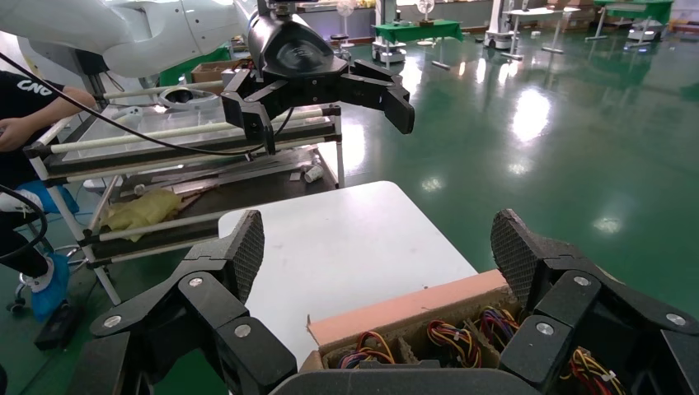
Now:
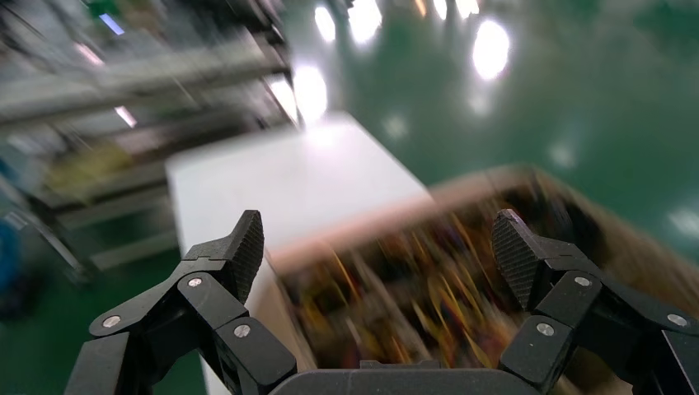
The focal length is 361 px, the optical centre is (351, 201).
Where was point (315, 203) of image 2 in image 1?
[354, 266]
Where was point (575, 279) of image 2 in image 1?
on the gripper
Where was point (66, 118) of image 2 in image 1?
[133, 165]
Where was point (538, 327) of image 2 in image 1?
on the gripper
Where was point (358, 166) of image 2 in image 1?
[399, 231]
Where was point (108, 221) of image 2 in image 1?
[151, 260]
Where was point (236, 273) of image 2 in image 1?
on the gripper
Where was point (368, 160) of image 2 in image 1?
[410, 226]
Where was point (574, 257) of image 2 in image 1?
on the gripper
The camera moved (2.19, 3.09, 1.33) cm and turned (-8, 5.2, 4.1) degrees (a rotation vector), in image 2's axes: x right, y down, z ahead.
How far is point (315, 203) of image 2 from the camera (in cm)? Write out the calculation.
Same point in image 1: (354, 266)
Lens distortion: small
Corrected for the turn = (354, 266) rotated by (8, -5.2, -4.1) degrees = (324, 216)
Shift in y = 216 − 203 = 13 px
Pixels from centre = 216 − 201 = 15 px
Depth = (focal length × move down − pixels from centre × move ahead) / shift = (361 × 3.09 − 15 × 1.33) / 13 = (1115.49 − 19.95) / 13 = 1095.54 / 13 = 84.3 cm
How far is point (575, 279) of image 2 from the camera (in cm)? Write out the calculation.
Same point in image 1: it moves with the camera, so can't triangulate
Depth by eye ≈ 9.8 cm
